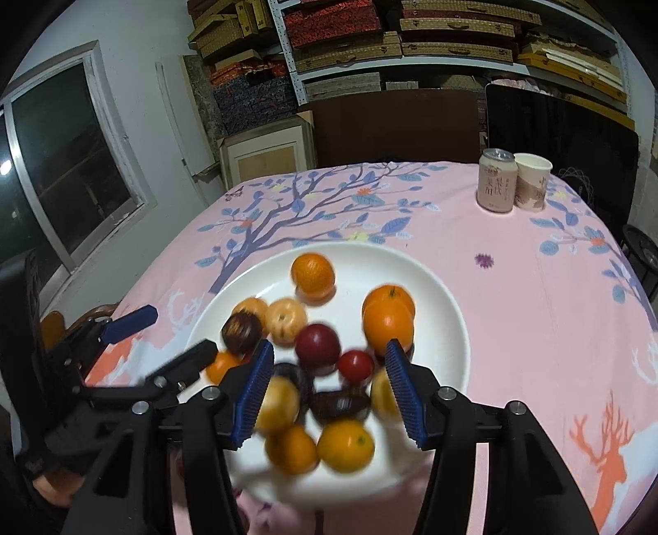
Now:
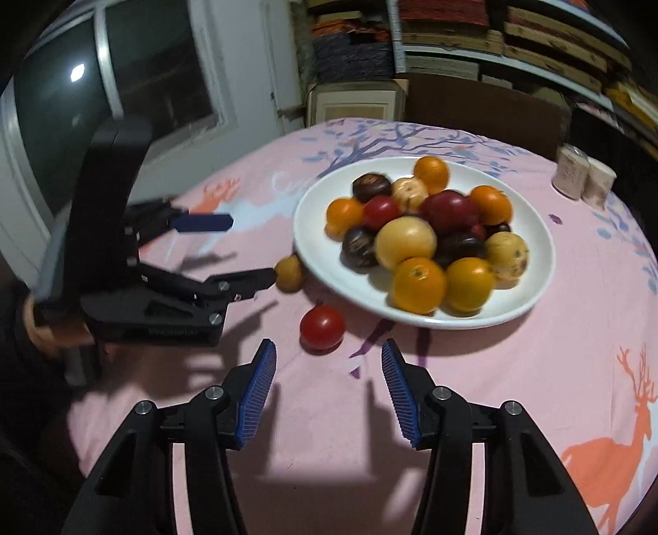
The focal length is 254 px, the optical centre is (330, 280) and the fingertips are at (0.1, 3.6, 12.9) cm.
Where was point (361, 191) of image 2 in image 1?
[230, 343]
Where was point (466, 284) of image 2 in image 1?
[335, 459]
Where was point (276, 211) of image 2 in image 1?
[172, 355]
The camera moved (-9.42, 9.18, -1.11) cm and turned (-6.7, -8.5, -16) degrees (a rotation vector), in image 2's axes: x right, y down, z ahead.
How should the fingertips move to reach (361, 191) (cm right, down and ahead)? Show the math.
In image 1: (230, 343)
Lens distortion: too large to triangulate
Depth by eye ≈ 22.8 cm
Right of the camera ≈ 2.9 cm
Down from the camera ≈ -8.4 cm
From the fingertips = (right, down, depth) - fingertips = (2.9, -8.4, 22.8) - (0.1, 3.6, 12.9) = (2.8, -12.0, 9.9) cm
If I closed now, would that point be between the fingertips? no
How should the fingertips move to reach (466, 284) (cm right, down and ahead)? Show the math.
In image 1: (335, 459)
Lens distortion: too large to triangulate
Depth by eye ≈ 15.0 cm
Right of the camera ≈ 8.9 cm
Down from the camera ≈ 0.3 cm
From the fingertips = (right, down, depth) - fingertips = (8.9, 0.3, 15.0) - (0.1, 3.6, 12.9) = (8.8, -3.3, 2.1) cm
If I closed now, would that point be between the fingertips? no
